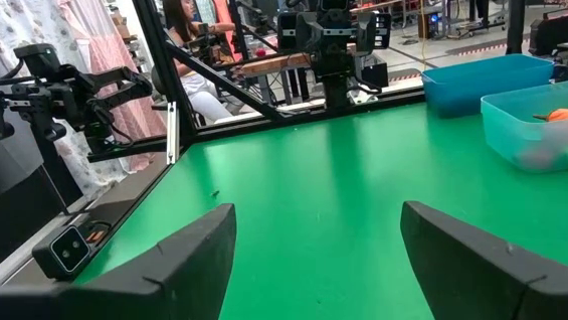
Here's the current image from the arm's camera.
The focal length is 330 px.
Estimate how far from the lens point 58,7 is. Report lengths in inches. 120.7 in
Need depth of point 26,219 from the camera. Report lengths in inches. 112.9 in
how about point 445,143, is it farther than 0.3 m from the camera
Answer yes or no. yes
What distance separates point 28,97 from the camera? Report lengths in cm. 63.9 cm
